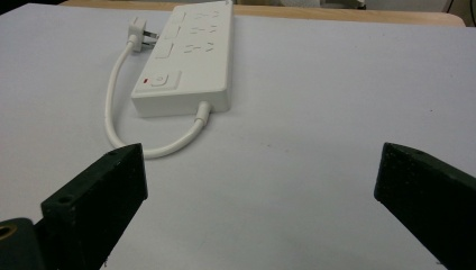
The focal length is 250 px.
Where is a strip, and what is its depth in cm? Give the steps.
Pixel: (192, 51)
Edges: (148, 58), (230, 58)
Span in pixels = 230 - 148 = 82 px
True span: about 8.8 cm
Distance from the camera = focal length * true span / span in pixels = 250 * 8.8 / 82 = 26.8 cm
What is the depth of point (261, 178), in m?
0.171
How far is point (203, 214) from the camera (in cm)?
15.6
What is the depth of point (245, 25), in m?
0.346
